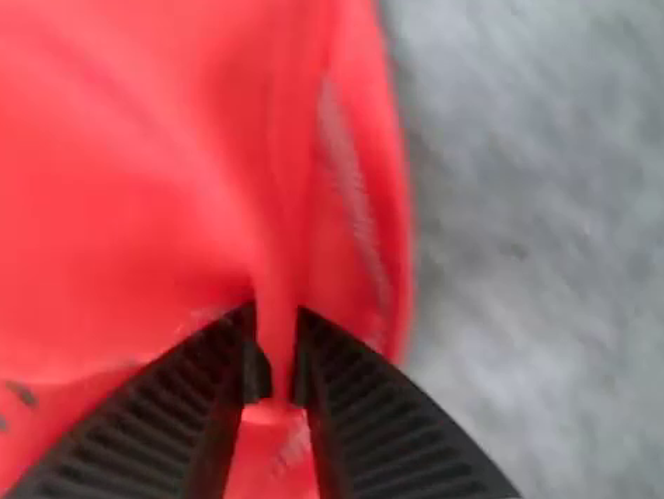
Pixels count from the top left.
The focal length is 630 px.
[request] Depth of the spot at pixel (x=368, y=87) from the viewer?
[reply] 0.11 m
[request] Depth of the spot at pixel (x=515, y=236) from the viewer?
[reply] 0.13 m
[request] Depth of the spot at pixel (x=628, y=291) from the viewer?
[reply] 0.13 m
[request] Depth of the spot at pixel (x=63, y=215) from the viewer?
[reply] 0.12 m
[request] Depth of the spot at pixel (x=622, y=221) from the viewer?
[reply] 0.13 m
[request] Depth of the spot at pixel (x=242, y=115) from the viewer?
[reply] 0.11 m
